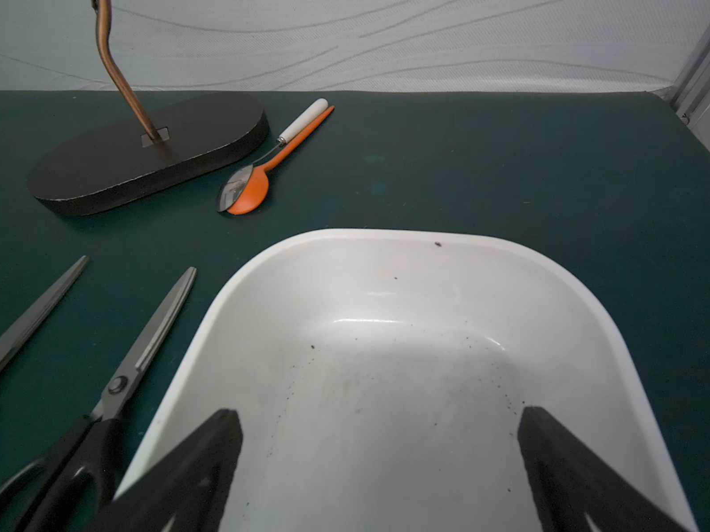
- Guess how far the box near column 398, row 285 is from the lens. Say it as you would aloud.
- One hundred sixty-two millimetres.
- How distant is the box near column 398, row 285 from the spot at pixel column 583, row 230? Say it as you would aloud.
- One hundred seventy-five millimetres.
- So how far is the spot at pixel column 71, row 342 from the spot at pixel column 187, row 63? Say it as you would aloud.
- Three hundred ninety-two millimetres.
